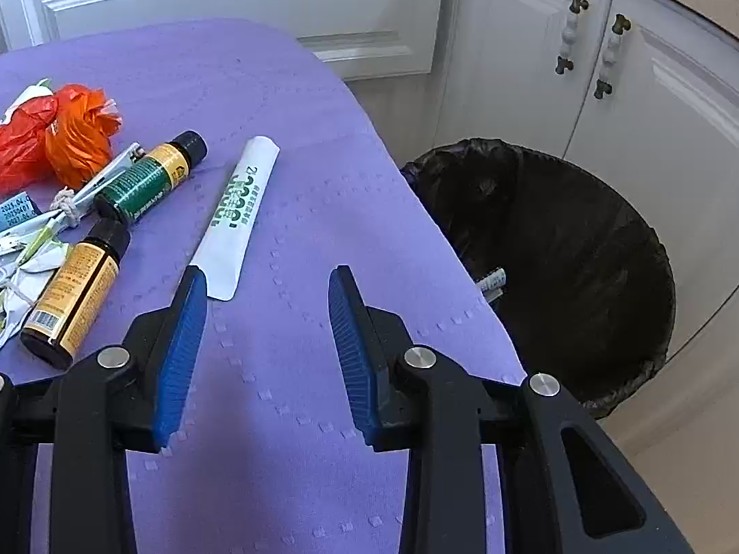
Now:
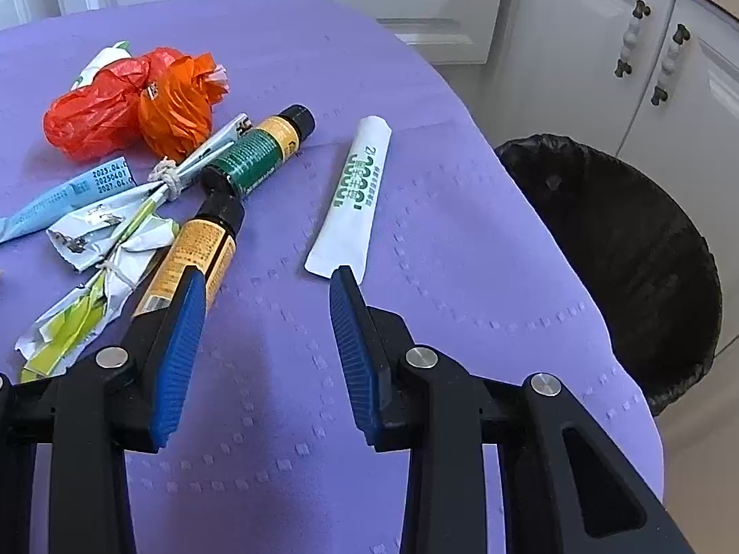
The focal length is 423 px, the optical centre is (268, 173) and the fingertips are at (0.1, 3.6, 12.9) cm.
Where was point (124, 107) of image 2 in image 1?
[34, 143]
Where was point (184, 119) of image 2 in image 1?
[80, 151]
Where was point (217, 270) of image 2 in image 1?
[96, 288]
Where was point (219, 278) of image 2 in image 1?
[100, 294]
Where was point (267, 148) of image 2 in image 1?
[154, 175]
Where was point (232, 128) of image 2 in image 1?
[125, 158]
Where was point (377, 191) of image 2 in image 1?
[256, 210]
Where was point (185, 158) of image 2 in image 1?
[82, 187]
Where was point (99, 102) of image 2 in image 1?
[12, 140]
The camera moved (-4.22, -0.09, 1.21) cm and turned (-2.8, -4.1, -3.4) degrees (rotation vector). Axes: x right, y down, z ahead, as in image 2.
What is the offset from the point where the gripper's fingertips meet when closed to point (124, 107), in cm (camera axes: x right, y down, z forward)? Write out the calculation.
Match in image 1: (34, 143)
Lens distortion: too large to triangulate
Depth by eye ≈ 21.4 cm
Right of the camera ≈ -7.7 cm
Down from the camera ≈ -3.5 cm
Offset = (right, down, depth) − fingertips = (-7.7, -3.5, 21.4) − (0.1, 3.6, 12.9) = (-7.8, -7.1, 8.5) cm
If I closed now, would that point be between the fingertips? no
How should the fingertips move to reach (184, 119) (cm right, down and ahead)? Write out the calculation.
Match in image 1: (80, 151)
Lens distortion: too large to triangulate
Depth by eye ≈ 20.1 cm
Right of the camera = (x − centre x) × depth / focal length = (184 − 268) × 20.1 / 423 = -4.0 cm
Down from the camera = (y − centre y) × depth / focal length = (119 − 173) × 20.1 / 423 = -2.6 cm
Offset = (right, down, depth) − fingertips = (-4.0, -2.6, 20.1) − (0.1, 3.6, 12.9) = (-4.1, -6.2, 7.2) cm
If I closed now, would that point be between the fingertips? no
